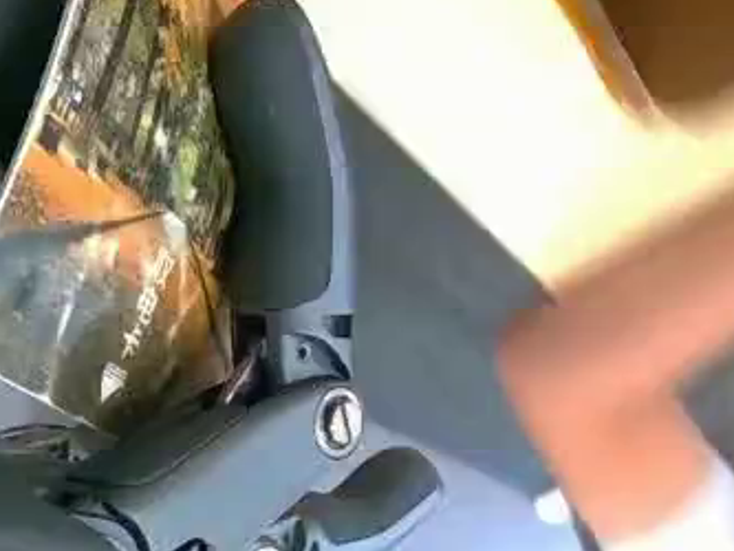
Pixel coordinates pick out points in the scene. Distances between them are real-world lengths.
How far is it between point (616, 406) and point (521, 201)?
0.159 m

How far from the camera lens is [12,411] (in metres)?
2.376

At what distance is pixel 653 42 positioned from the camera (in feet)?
0.725

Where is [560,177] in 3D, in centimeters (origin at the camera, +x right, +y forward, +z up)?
(9.2, 47.9, 4.8)

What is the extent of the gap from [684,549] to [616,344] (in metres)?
0.169

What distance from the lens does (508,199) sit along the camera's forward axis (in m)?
0.486

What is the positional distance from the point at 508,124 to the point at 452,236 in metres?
1.613

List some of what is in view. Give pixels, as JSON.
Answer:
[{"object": "card", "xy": [131, 106]}]

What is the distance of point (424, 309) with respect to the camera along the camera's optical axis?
2328 mm

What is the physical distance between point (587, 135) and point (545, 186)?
0.038 meters

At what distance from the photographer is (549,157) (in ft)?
1.517

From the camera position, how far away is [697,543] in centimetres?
63.7

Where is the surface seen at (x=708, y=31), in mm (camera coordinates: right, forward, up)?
(73, 216, 53)

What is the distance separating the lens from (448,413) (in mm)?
2965

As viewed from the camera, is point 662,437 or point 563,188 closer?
point 563,188

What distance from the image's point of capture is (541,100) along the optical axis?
16.70 inches
